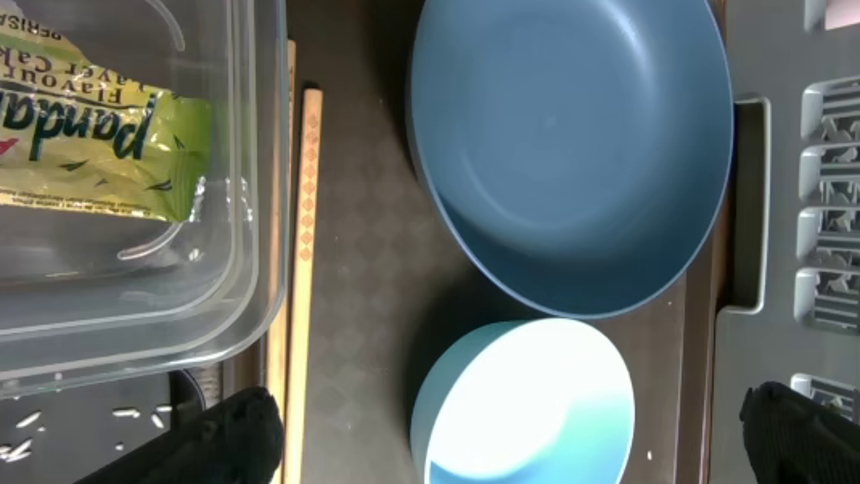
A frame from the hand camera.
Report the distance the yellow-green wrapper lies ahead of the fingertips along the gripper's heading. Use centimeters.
Depth-wise, along the approach, the yellow-green wrapper lies in front of the fingers by 8.7 cm.
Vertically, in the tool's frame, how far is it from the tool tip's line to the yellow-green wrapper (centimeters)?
In the eye-in-hand camera, the up/down gap between the gripper's aim and the yellow-green wrapper is 2.6 cm up.
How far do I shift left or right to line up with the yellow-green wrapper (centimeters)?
The lateral move that lines the hand up with the yellow-green wrapper is 12.9 cm to the left.
